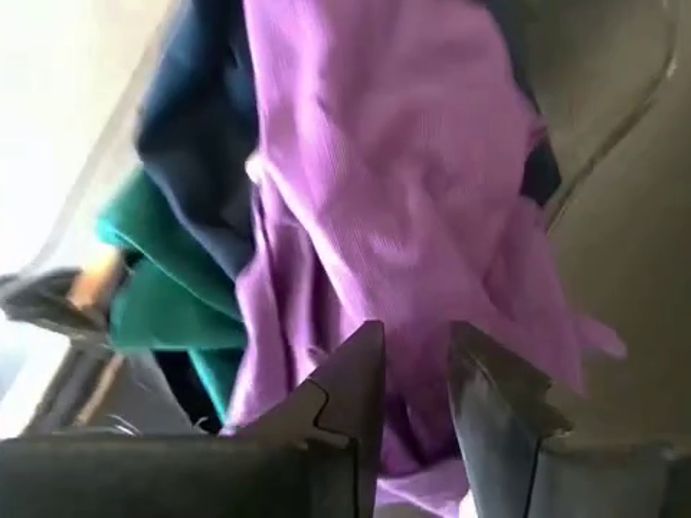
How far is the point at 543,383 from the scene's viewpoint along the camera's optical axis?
0.07 metres

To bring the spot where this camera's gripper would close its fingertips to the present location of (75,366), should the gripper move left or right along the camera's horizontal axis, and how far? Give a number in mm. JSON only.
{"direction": "left", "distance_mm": 173}

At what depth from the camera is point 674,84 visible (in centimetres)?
22.7

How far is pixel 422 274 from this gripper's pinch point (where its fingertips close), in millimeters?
17

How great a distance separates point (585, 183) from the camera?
238mm

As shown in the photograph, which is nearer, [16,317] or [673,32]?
[673,32]

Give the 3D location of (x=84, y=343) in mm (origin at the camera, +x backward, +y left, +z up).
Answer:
(-271, 147, -48)

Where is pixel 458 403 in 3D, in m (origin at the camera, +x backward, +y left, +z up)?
(-0.090, -0.022, -0.028)

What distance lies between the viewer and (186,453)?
3.6 cm

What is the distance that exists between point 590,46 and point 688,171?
8.3 centimetres

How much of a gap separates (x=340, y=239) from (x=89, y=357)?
224 millimetres

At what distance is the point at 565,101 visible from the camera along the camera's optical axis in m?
0.24

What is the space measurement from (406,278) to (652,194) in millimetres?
192

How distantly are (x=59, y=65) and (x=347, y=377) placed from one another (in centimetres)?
30.8

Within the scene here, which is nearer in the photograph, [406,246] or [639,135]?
[406,246]

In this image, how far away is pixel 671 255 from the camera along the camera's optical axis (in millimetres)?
231

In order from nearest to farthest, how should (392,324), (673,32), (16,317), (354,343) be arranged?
(354,343), (392,324), (673,32), (16,317)

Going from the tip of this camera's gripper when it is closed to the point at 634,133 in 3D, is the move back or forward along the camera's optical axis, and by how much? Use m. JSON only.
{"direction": "forward", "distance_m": 0.124}

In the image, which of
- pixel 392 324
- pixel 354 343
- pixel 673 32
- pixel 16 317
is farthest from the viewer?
pixel 16 317

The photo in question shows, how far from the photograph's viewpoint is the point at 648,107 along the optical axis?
0.755 feet

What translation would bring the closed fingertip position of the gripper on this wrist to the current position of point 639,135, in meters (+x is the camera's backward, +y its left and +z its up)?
(-0.123, -0.136, 0.084)

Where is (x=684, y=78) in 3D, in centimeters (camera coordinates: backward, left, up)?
(-22.6, -17.4, 9.3)

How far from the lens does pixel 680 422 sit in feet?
0.77

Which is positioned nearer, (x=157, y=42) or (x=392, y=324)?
(x=392, y=324)

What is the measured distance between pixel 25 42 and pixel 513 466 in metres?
0.36

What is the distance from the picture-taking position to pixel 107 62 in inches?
11.16

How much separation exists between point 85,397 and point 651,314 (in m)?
0.32
